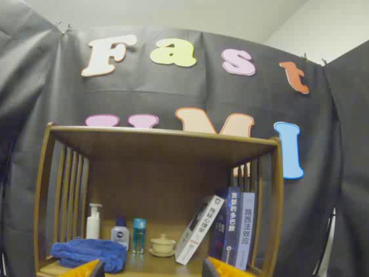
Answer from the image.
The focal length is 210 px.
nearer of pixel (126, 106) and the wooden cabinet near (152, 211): the wooden cabinet near (152, 211)
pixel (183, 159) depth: 69.5cm
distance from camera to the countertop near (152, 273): 42.3cm
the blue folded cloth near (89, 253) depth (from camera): 39.0cm
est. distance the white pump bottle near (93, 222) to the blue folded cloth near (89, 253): 21.0cm
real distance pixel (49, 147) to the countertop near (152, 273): 44.2cm
